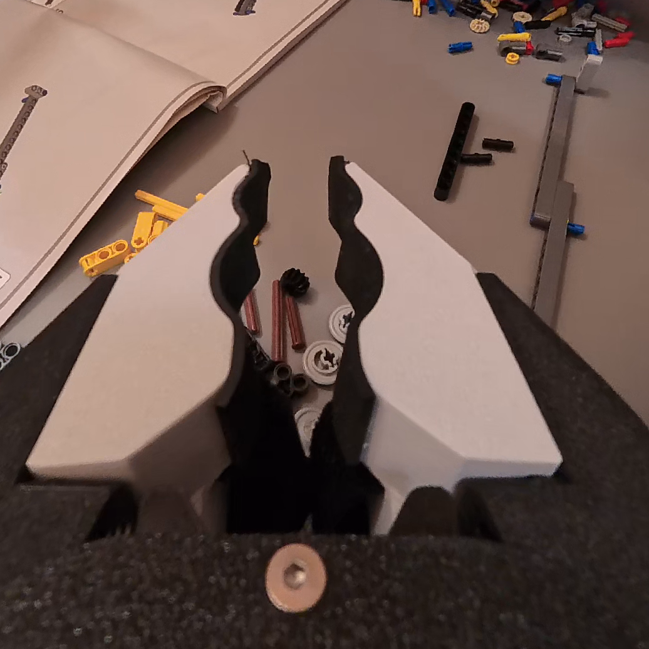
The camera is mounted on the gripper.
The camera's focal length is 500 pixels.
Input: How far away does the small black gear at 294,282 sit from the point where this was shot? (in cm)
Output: 22.2 cm
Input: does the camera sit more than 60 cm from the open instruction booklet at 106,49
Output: No
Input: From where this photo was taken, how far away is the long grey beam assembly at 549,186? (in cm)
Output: 25.2 cm
